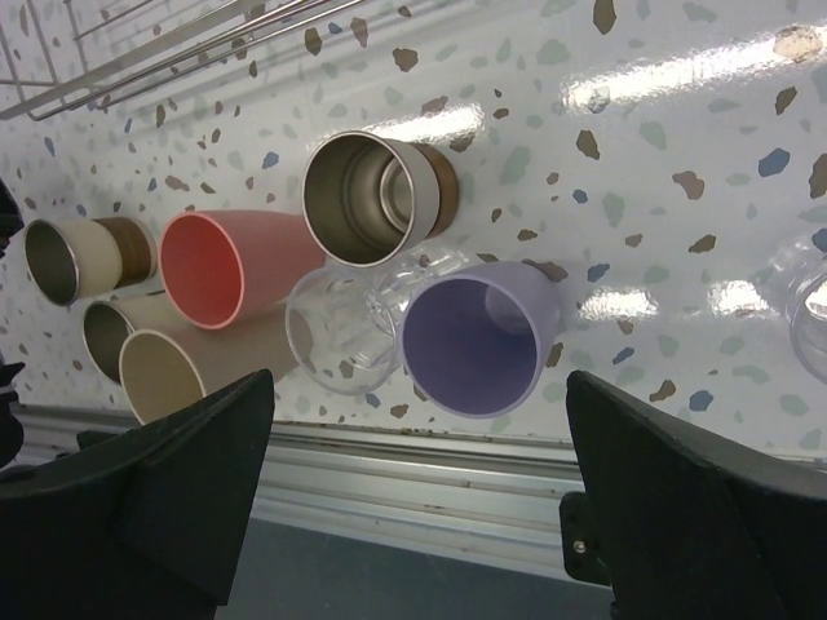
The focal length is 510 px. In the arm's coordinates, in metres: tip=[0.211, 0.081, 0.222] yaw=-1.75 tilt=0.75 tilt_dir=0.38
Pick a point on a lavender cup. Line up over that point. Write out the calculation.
Lavender cup: at (478, 339)
Spot straight below the gripper: (524, 302)
Error right in the picture ~ -0.043 m
Error up in the picture ~ -0.041 m
Picture right, in the arm's axes = (cos(yaw), sin(yaw)) = (cos(-1.75), sin(-1.75)) = (-0.178, -0.984)
Picture up, in the arm's axes = (-sin(yaw), cos(yaw)) = (0.984, -0.178)
Move = error right * picture right + error up * picture up = -0.043 * (-0.178, -0.984) + (-0.041) * (0.984, -0.178) = (-0.033, 0.050) m
Target = tip + move = (0.211, 0.081) + (-0.033, 0.050) = (0.178, 0.131) m
Distance to move = sqrt((-0.033)**2 + 0.050**2) = 0.060 m
Lined up already (within 0.02 m)? 0.060 >= 0.02, so no
